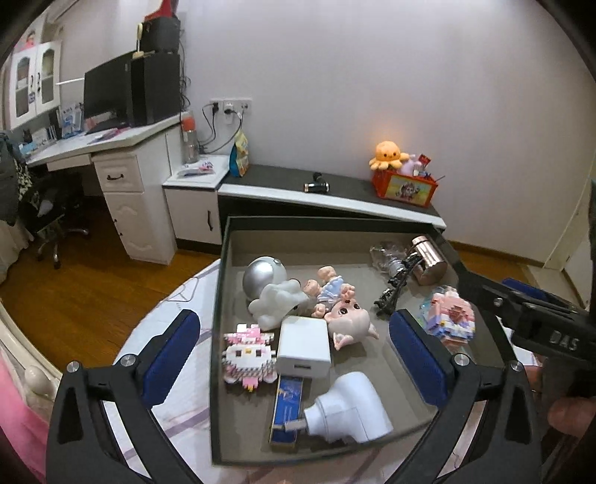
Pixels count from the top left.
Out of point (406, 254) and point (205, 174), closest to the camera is point (406, 254).
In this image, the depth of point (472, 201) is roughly 126.9 centimeters.
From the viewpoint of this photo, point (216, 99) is 103.5 centimeters away.
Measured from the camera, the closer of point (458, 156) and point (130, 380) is point (130, 380).
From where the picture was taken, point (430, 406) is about 14.8 centimeters away.
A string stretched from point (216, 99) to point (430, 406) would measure 141.8 centimeters.
